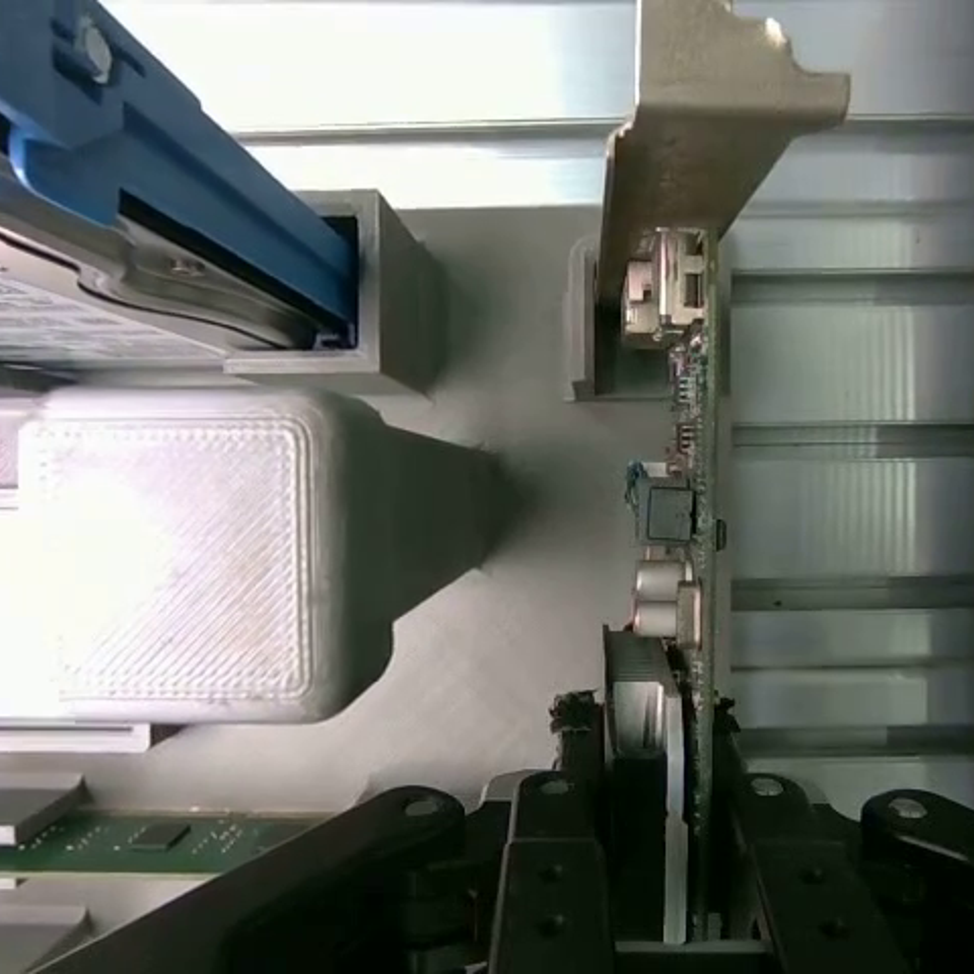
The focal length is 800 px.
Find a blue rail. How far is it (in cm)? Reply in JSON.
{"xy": [171, 183], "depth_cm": 9.9}
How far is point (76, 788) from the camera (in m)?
0.205
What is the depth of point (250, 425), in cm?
6.4
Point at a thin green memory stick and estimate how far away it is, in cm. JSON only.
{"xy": [151, 837], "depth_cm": 19.4}
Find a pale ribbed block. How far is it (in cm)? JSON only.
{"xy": [171, 550], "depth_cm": 6.4}
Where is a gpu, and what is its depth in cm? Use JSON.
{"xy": [674, 510], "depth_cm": 13.0}
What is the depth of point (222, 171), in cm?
11.2
